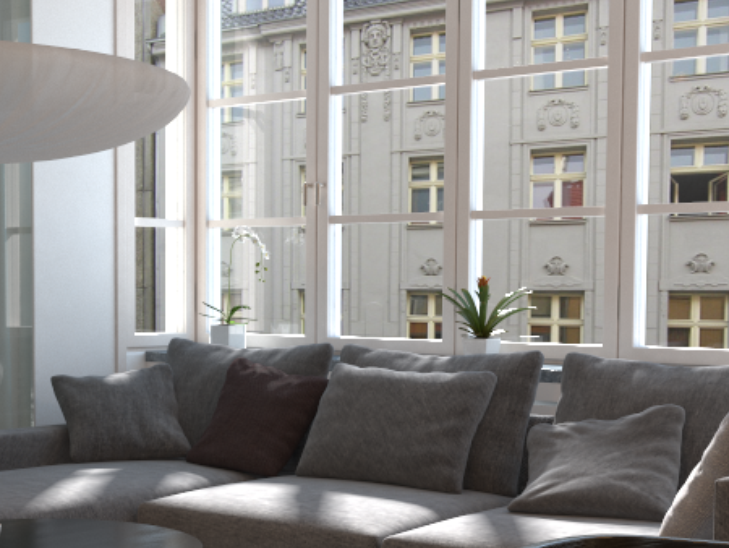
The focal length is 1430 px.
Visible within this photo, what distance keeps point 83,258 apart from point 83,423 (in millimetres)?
896

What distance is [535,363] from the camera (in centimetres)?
476

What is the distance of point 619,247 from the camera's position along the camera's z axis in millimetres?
5214

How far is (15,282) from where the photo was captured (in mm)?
5598

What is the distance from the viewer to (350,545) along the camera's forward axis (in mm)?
3993

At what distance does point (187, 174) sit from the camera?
21.0ft

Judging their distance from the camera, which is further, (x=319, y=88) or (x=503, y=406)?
(x=319, y=88)

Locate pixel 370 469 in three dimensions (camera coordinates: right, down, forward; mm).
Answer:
(18, 650, 4737)

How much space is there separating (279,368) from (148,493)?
2.85 ft

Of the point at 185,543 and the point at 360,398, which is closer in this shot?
the point at 185,543

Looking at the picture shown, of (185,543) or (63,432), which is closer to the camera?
(185,543)

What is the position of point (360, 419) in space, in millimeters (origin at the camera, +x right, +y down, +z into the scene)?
(-15, 492, 4834)

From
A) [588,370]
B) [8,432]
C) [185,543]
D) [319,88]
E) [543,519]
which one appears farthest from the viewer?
[319,88]

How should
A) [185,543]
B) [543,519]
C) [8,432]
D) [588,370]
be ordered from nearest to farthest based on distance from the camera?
[185,543], [543,519], [588,370], [8,432]

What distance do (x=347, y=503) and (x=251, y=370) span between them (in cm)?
109

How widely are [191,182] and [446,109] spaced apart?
1.35 meters

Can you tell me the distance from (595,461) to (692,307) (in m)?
58.4

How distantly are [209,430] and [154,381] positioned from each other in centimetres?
40

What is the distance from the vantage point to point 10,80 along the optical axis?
331 cm

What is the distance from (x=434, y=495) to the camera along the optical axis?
14.8 ft

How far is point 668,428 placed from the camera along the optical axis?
13.9 feet

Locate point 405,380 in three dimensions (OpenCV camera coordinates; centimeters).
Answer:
(14, 36, 484)

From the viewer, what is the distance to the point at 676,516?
3.64 meters
